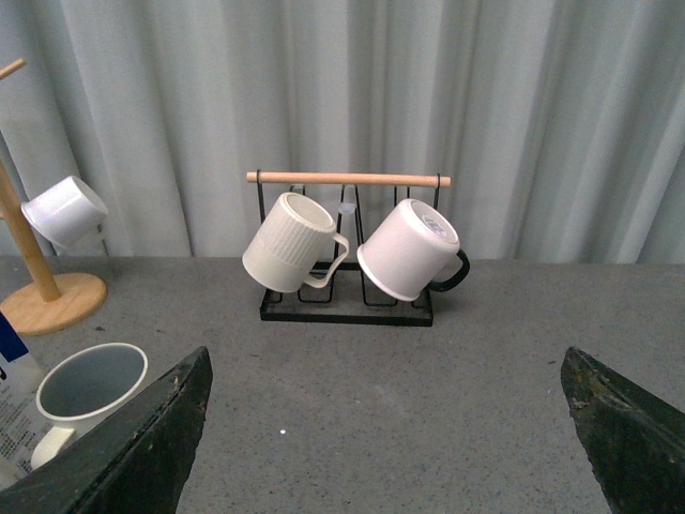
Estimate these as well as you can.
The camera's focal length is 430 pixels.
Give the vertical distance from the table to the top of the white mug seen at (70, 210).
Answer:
6.6 inches.
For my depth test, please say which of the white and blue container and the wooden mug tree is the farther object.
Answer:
The wooden mug tree.
